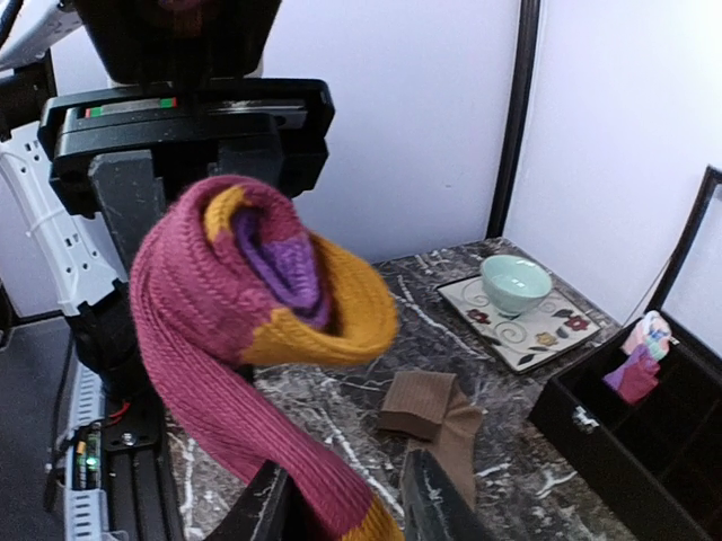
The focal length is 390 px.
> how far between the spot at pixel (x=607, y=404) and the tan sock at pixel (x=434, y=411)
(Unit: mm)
218mm
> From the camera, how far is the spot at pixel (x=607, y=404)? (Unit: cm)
37.8cm
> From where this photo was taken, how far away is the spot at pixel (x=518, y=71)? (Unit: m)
0.665m
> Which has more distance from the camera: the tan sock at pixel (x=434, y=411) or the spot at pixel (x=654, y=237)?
the spot at pixel (x=654, y=237)
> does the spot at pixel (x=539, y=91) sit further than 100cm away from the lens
no
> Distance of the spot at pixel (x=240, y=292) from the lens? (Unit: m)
0.061m
